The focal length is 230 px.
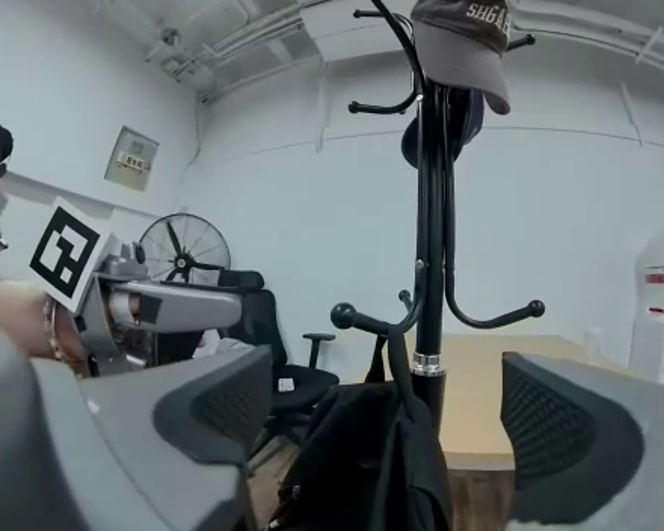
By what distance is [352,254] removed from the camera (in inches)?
58.55

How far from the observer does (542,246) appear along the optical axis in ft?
3.171

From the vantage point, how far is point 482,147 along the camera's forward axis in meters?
1.141

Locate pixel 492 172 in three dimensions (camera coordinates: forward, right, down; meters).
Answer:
(1.112, 0.983, -0.576)

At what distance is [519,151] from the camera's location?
1026 mm

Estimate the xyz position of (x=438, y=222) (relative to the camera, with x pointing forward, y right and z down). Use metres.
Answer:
(0.246, 0.125, -0.051)

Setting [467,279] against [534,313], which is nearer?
[534,313]

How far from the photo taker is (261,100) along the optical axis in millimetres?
1990

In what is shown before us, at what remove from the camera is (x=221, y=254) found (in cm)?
186.8

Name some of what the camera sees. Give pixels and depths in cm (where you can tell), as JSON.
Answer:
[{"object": "bag", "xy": [352, 498]}, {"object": "rack pole", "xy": [426, 240], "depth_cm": 24.7}]

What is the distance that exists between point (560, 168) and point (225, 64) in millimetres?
3152

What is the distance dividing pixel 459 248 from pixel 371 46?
1.661 metres

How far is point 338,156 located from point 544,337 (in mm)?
1808

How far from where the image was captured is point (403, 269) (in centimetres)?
133.8

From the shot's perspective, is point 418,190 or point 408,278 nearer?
point 418,190

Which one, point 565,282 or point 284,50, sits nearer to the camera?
point 565,282

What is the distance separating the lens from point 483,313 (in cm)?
111.8

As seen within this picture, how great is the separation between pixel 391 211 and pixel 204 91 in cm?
267.8
